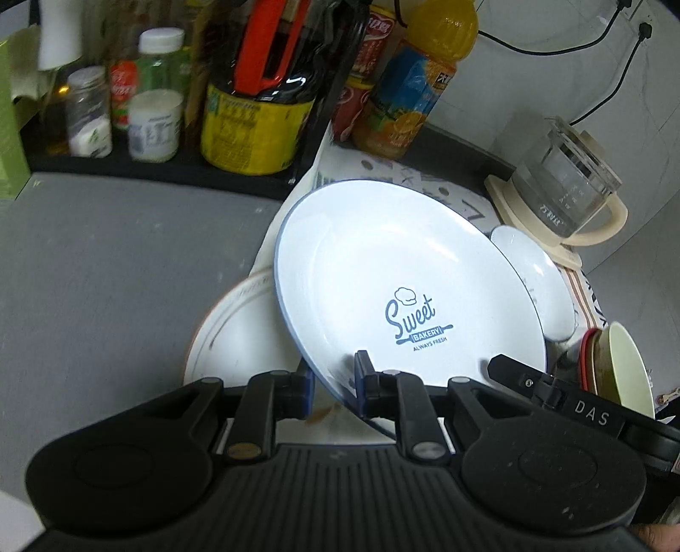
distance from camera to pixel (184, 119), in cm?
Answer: 26.0 centimetres
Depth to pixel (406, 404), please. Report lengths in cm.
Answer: 8.2 centimetres
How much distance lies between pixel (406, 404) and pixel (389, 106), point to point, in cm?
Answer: 37.8 centimetres
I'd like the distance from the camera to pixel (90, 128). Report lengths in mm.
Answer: 210 millimetres
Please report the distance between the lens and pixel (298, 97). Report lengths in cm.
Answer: 23.1 centimetres
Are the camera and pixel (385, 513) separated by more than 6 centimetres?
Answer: no
